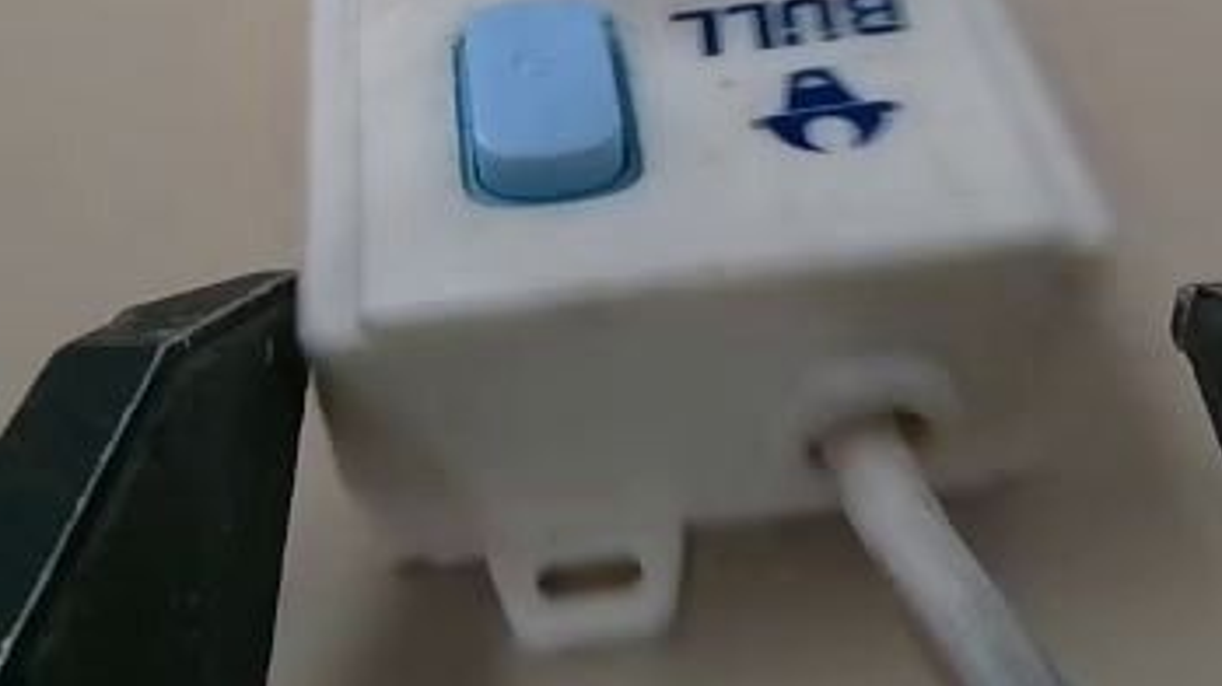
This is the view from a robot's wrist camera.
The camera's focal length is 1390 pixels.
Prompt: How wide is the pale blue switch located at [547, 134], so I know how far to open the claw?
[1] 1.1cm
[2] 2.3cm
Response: 1

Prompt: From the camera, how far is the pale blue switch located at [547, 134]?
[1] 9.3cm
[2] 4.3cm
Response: 1

